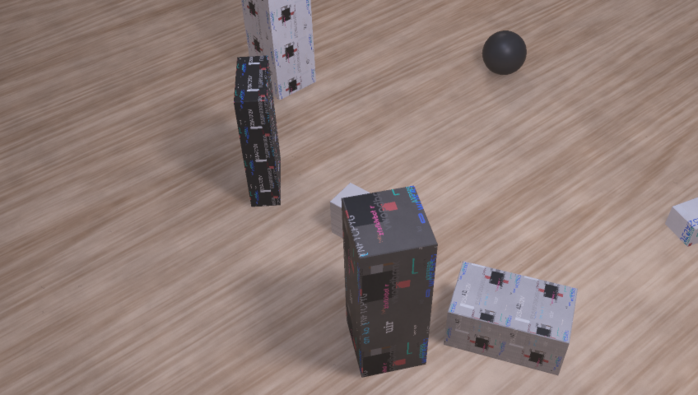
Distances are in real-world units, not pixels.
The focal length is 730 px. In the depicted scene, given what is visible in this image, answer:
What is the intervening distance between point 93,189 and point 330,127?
0.34 metres

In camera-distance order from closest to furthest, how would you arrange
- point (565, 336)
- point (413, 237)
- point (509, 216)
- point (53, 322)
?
point (413, 237), point (565, 336), point (53, 322), point (509, 216)

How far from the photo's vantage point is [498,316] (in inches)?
29.34

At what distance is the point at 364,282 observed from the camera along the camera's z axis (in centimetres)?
65.4

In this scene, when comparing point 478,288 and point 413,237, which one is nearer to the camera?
point 413,237

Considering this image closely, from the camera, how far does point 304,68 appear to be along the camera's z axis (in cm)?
109.7

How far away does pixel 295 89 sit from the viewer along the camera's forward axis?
1.11 meters

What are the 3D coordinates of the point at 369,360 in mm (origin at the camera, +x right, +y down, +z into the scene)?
(21, 167, 749)

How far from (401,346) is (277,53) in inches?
19.39

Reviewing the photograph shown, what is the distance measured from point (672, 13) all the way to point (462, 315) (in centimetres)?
78.9

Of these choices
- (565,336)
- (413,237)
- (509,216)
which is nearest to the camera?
(413,237)

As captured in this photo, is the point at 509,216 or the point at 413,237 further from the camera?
the point at 509,216

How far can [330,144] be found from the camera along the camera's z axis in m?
1.03

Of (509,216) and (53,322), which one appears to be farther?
(509,216)

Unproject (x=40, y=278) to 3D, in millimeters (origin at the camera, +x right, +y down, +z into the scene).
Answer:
(-367, 97, 872)

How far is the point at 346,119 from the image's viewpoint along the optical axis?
3.497ft

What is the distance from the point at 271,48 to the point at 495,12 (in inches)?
17.17

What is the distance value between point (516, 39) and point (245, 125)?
1.529 feet

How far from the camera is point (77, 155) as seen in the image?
102.5 cm

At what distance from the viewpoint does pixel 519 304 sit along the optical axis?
0.76 metres

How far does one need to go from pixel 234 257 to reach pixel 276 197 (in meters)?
0.10

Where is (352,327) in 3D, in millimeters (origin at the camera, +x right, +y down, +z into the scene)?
(4, 136, 770)

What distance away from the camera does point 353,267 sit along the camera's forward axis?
679 millimetres
